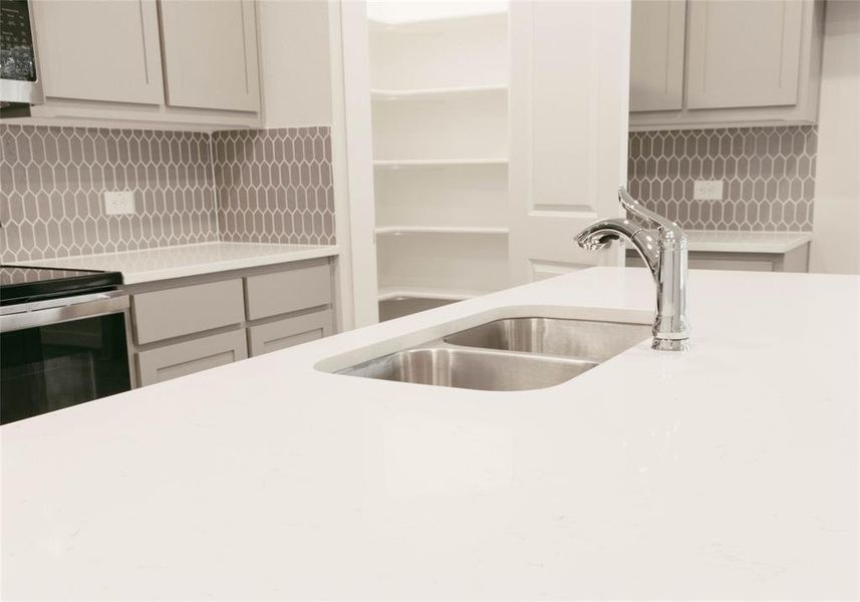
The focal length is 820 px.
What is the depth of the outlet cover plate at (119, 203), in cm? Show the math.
Edges: (103, 203), (134, 203)
True size: about 12.6 cm
Apparent size = 134 - 103 = 31 px
Depth = focal length * true size / apparent size = 820 * 12.6 / 31 = 333.3 cm
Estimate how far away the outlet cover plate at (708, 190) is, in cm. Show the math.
Edges: (693, 190), (723, 190)
True size: about 14.9 cm
Apparent size = 723 - 693 = 30 px
Depth = focal length * true size / apparent size = 820 * 14.9 / 30 = 407.3 cm
